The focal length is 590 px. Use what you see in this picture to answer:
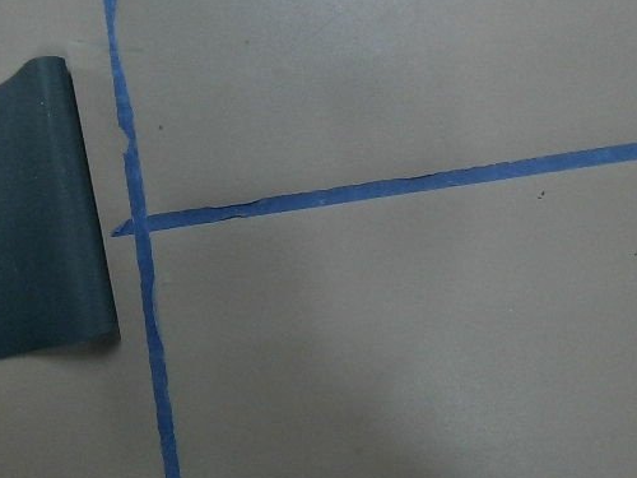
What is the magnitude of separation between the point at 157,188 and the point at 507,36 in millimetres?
233

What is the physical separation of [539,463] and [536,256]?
4.86 inches

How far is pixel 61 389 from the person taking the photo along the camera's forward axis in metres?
0.371

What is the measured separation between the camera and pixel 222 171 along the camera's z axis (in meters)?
0.362

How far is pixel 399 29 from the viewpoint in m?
0.354

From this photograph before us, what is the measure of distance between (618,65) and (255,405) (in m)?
0.300

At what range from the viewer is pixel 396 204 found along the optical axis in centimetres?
35.7

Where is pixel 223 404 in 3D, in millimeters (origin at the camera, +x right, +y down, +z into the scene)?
(-58, 102, 366)

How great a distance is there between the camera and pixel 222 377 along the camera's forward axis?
366 millimetres

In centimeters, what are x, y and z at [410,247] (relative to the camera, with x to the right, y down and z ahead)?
(5.6, 0.5, 35.8)

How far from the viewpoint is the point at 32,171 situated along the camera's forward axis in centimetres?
35.5

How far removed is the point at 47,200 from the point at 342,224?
0.178 meters

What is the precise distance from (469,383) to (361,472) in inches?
3.35

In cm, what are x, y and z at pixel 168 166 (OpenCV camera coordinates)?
(-9.3, -4.5, 36.3)

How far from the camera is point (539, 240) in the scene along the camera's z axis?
0.354 metres

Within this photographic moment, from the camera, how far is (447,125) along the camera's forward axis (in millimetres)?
355

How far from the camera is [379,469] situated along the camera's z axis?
363 mm

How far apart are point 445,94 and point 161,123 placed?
17.5 cm
